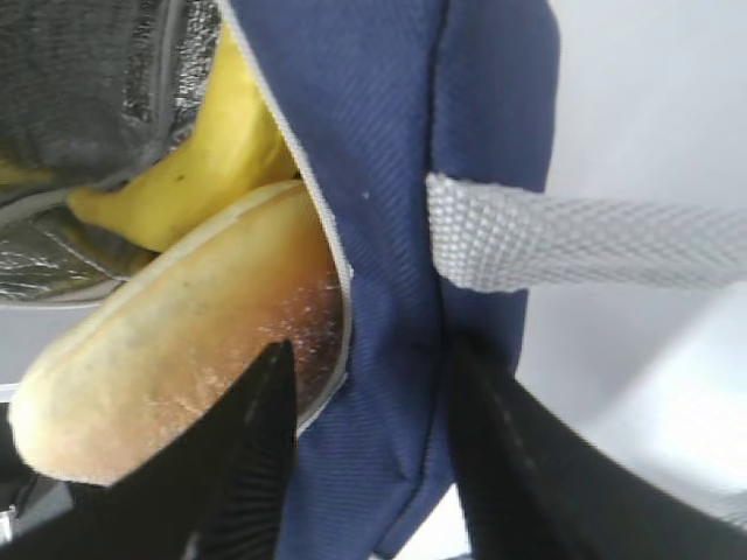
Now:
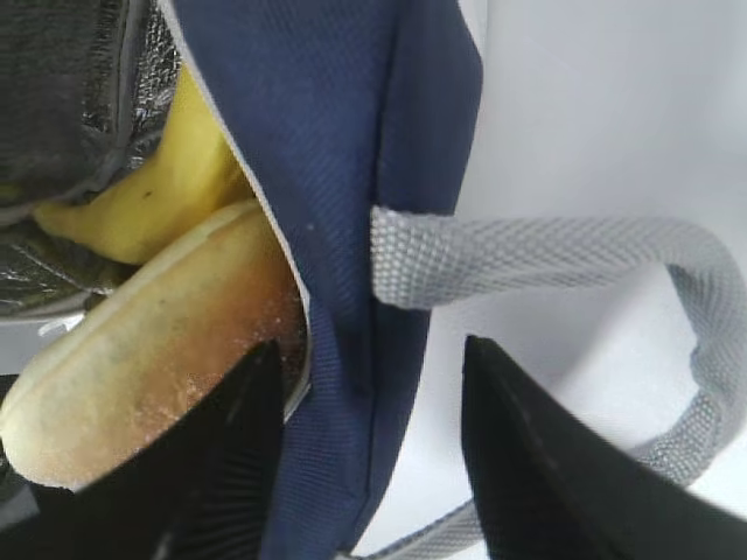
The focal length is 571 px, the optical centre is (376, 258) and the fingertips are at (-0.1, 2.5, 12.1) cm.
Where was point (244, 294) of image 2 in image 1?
[273, 279]
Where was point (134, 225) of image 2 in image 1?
[165, 210]
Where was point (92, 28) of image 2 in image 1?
[134, 14]
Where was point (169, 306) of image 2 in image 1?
[193, 289]
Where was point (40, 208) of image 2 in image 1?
[74, 194]
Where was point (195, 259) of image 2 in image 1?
[223, 240]
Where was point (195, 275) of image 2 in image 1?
[222, 257]
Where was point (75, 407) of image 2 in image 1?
[88, 394]
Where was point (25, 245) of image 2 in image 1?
[56, 232]
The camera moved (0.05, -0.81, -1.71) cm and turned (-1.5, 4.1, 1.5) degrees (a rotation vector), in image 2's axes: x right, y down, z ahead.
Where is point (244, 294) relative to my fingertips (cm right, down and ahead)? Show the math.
In image 1: (273, 279)
Lens distortion: small
Corrected for the turn = (273, 279) rotated by (1.5, -4.1, -1.5) degrees = (231, 268)
Shift in y = 268 − 294 = -26 px
Pixels from centre = 268 − 258 = 10 px
Depth = (focal length × move down − pixels from centre × move ahead) / shift = (571 × (-0.81) − 10 × (-1.71)) / (-26) = (-462.51 − (-17.1)) / (-26) = -445.41 / (-26) = 17.1 cm
Right of the camera = (x − centre x) × depth / focal length = (244 − 376) × 17.1 / 571 = -4.0 cm
Down from the camera = (y − centre y) × depth / focal length = (294 − 258) × 17.1 / 571 = 1.1 cm
Offset = (right, down, depth) − fingertips = (-4.0, 1.1, 17.1) − (-0.1, 2.5, 12.1) = (-3.9, -1.4, 5.0) cm
Would closing now pinch that exact spot? no
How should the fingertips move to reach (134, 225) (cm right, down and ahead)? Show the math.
In image 1: (165, 210)
Lens distortion: small
Corrected for the turn = (165, 210) rotated by (1.5, -4.1, -1.5) degrees = (115, 200)
Shift in y = 200 − 225 = -25 px
Pixels from centre = 200 − 258 = -58 px
Depth = (focal length × move down − pixels from centre × move ahead) / shift = (571 × (-0.81) − (-58) × (-1.71)) / (-25) = (-462.51 − 99.18) / (-25) = -561.69 / (-25) = 22.5 cm
Right of the camera = (x − centre x) × depth / focal length = (134 − 376) × 22.5 / 571 = -9.5 cm
Down from the camera = (y − centre y) × depth / focal length = (225 − 258) × 22.5 / 571 = -1.3 cm
Offset = (right, down, depth) − fingertips = (-9.5, -1.3, 22.5) − (-0.1, 2.5, 12.1) = (-9.4, -3.8, 10.4) cm
Would closing now pinch that exact spot? no
